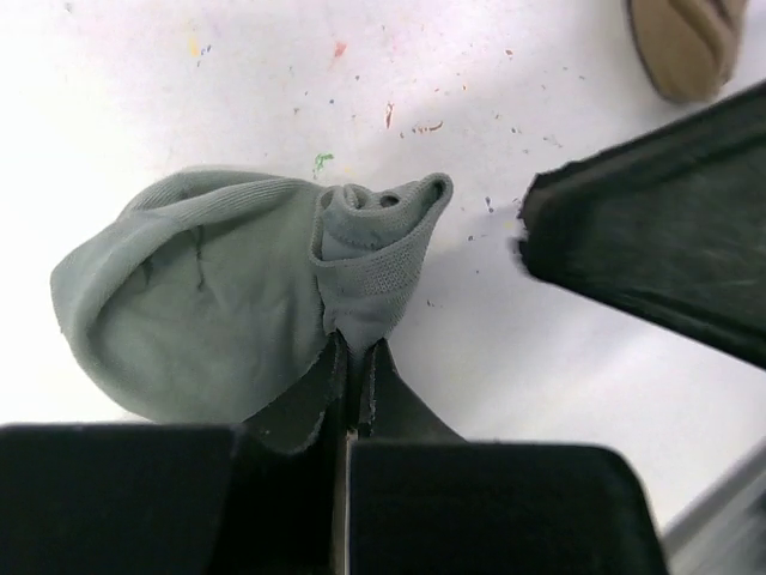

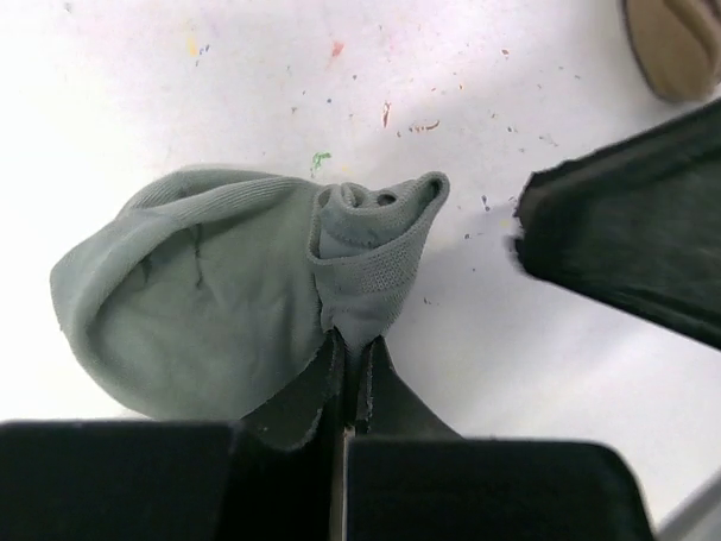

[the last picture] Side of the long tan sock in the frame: right.
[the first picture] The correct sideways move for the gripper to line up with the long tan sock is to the right.
